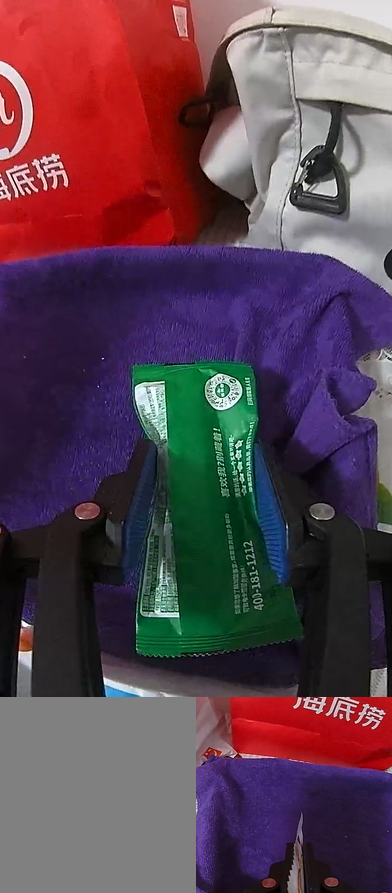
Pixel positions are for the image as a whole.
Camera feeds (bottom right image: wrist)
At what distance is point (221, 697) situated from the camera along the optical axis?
16.2 cm

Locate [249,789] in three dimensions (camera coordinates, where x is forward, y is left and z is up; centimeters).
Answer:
(16.1, 4.2, 0.5)

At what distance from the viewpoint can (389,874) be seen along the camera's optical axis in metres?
0.162

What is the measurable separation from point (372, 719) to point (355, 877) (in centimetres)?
16.7

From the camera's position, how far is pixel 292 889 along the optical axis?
0.228 feet

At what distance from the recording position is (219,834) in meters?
0.124

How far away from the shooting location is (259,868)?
14.0 cm

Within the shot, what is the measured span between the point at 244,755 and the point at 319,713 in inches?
4.22

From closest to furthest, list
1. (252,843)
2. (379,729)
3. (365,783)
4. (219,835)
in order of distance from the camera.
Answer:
(219,835), (252,843), (379,729), (365,783)

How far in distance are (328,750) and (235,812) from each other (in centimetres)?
12.7

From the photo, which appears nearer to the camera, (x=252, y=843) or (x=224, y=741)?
(x=252, y=843)

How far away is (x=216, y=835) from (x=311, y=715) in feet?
0.469

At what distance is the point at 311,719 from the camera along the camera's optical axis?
0.170 meters

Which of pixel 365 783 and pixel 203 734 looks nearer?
pixel 203 734

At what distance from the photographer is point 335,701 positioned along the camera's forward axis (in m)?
0.149

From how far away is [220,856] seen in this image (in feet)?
0.376

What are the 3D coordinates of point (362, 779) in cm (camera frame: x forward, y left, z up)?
(19.2, -8.0, 1.9)
